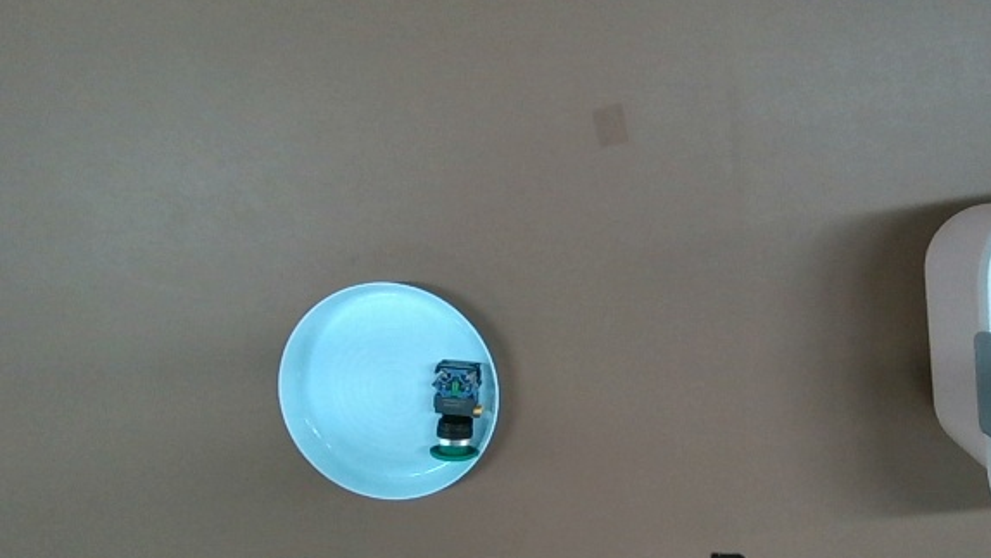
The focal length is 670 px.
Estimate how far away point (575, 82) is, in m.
0.522
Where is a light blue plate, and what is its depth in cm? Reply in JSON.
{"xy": [363, 355], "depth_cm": 56.5}
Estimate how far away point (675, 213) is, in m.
0.532
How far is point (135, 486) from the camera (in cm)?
59.8
